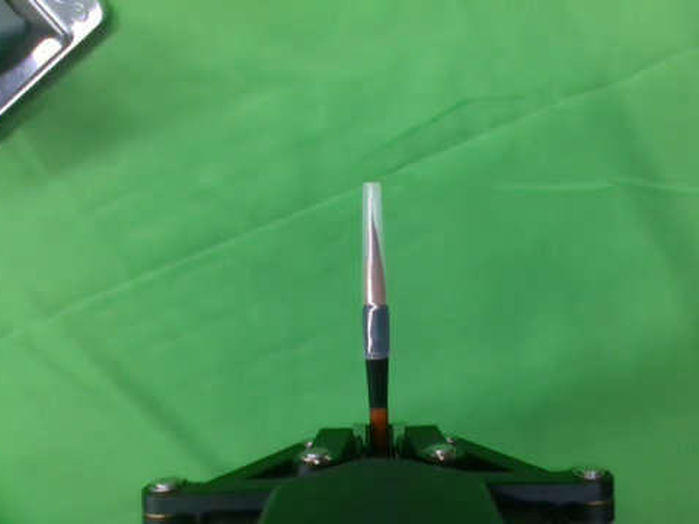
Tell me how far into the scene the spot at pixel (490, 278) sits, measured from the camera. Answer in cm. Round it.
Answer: 41 cm, roughly.
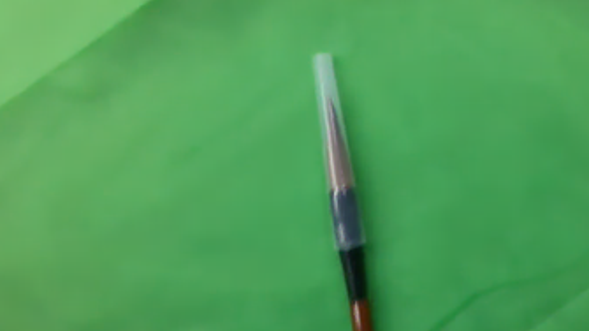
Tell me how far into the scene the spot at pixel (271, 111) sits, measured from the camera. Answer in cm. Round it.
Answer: 29 cm, roughly.
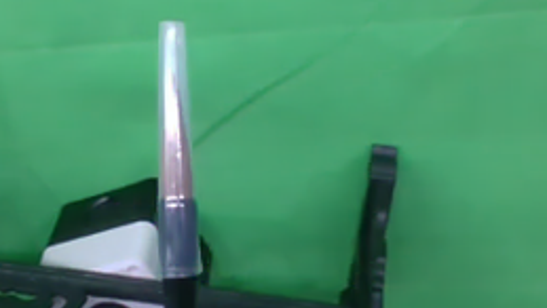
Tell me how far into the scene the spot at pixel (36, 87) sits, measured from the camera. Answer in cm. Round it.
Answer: 50 cm, roughly.
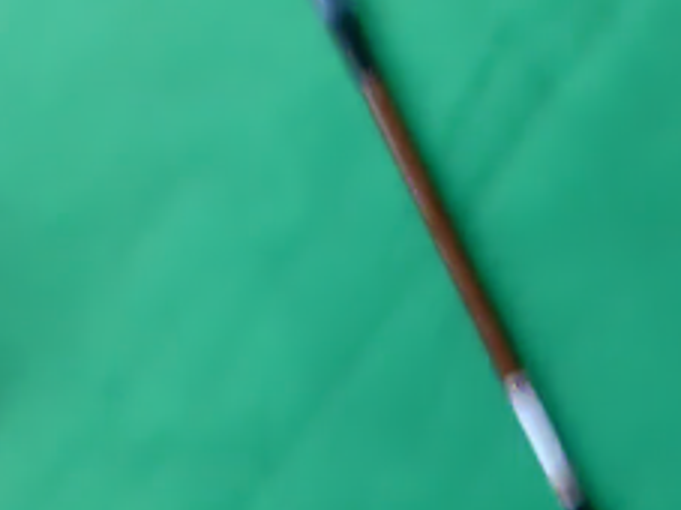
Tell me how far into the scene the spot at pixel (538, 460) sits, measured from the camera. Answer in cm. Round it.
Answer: 39 cm, roughly.
